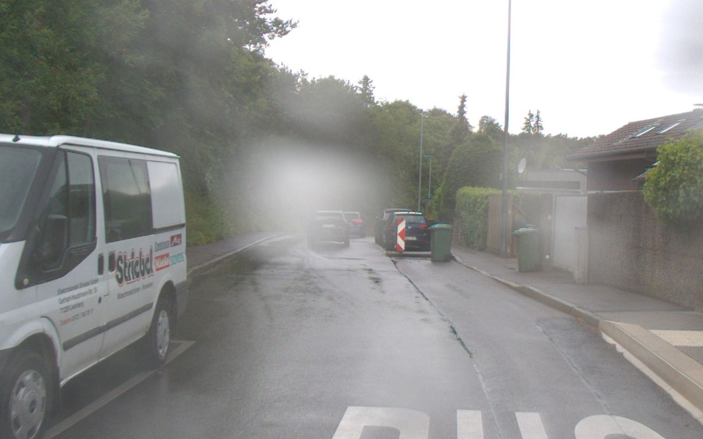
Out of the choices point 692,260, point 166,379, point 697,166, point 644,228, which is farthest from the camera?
point 644,228

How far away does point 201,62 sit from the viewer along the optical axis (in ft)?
80.4

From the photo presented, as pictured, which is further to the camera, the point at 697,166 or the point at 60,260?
the point at 697,166

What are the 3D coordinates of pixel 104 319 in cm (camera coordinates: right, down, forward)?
(-179, 69, 634)

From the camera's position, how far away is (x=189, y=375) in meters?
7.85

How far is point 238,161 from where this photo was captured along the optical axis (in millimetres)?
45171

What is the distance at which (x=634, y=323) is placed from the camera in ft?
33.3

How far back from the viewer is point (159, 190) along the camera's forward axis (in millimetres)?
7824

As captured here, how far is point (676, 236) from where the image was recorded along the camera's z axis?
13045 millimetres

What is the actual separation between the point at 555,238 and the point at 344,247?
8.56 metres

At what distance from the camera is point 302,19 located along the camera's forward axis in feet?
74.5

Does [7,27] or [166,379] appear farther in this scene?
[7,27]

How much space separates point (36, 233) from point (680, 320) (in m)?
8.20

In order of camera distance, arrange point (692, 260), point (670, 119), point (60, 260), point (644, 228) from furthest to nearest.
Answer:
point (670, 119), point (644, 228), point (692, 260), point (60, 260)

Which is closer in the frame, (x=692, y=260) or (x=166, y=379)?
(x=166, y=379)

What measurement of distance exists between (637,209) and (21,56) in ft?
33.5

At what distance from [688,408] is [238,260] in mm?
19046

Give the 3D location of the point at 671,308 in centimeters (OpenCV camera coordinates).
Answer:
(465, 124, 1210)

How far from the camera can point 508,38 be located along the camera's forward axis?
25765 mm

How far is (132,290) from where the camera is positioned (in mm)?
6886

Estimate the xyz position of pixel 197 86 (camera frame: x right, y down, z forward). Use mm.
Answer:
(-4181, -3452, 23433)

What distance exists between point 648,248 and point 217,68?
44.9ft

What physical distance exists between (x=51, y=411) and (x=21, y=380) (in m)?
0.47
